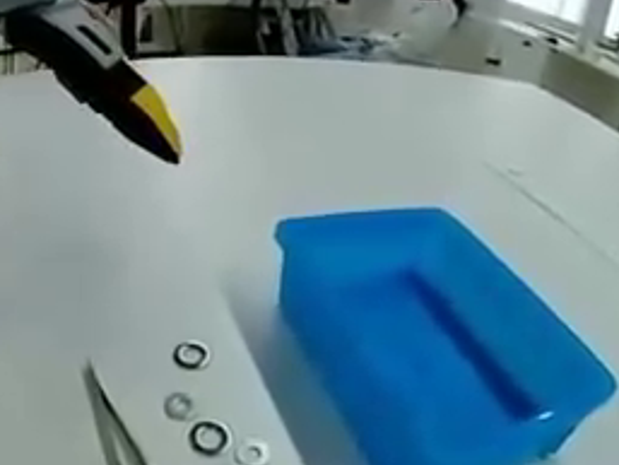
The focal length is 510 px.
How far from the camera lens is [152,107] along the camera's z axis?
281mm

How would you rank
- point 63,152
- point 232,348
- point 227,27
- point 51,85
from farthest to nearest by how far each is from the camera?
1. point 227,27
2. point 51,85
3. point 63,152
4. point 232,348

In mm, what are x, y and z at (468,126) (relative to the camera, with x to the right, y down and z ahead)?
(231, -161, 715)

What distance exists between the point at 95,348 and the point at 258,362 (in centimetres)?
9.1

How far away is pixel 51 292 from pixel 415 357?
224 millimetres

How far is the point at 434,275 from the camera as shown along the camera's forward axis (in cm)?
33.6

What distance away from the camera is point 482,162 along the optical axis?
58.8 centimetres

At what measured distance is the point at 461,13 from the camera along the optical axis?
89.79 inches

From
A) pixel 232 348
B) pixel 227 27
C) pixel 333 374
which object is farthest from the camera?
pixel 227 27

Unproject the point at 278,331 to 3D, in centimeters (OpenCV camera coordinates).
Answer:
(-1.8, 5.6, 28.7)

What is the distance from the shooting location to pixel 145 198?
396mm

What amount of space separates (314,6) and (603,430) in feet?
8.055

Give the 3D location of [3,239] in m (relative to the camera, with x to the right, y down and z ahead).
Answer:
(-0.223, -0.003, 0.326)

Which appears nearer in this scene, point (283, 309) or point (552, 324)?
point (552, 324)

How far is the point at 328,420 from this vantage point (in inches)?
9.38

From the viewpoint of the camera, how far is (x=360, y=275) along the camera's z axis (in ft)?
1.073

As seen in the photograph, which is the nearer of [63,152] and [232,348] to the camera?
[232,348]

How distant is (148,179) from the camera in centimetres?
42.6

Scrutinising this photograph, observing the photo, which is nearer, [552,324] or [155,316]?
[552,324]

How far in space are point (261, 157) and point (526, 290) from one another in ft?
0.979

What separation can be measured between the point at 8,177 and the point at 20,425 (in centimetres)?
28.5

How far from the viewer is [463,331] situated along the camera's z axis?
0.305 metres

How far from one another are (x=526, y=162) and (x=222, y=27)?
83.65 inches
